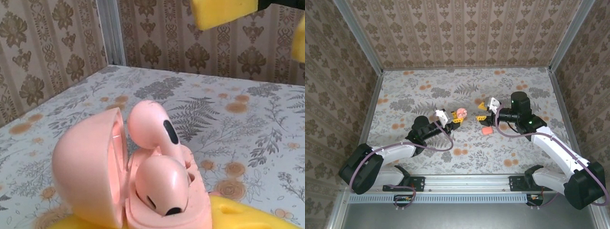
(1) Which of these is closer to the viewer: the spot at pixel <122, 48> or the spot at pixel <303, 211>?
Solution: The spot at pixel <303, 211>
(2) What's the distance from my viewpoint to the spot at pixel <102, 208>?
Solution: Around 64 mm
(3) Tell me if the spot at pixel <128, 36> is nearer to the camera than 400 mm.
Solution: Nope
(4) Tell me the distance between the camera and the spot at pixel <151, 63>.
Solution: Around 858 mm
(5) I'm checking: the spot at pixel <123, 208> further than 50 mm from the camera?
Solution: Yep
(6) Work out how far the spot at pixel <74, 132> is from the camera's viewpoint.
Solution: Around 76 mm
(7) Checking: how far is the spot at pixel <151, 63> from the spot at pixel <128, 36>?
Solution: Around 100 mm
